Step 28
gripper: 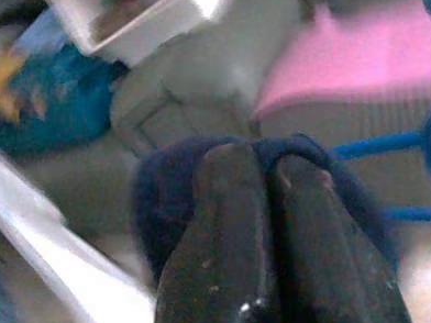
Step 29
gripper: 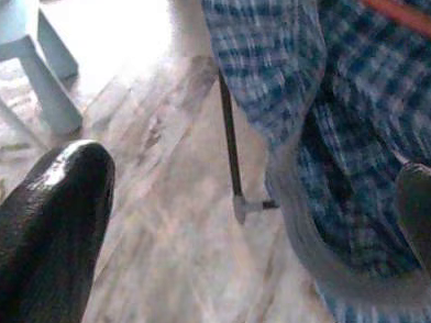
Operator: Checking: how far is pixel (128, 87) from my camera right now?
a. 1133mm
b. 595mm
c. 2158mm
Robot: a.
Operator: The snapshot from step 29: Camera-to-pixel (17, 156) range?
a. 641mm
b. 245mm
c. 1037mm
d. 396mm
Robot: c.
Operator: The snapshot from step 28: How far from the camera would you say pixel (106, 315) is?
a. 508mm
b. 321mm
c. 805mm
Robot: c.
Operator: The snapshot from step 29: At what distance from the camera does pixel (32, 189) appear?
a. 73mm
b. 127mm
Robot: a.
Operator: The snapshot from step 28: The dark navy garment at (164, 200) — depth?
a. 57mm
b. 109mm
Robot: b.
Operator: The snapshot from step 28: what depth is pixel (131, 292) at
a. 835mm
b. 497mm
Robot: a.
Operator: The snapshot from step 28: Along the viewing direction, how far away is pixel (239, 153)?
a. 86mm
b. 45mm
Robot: a.
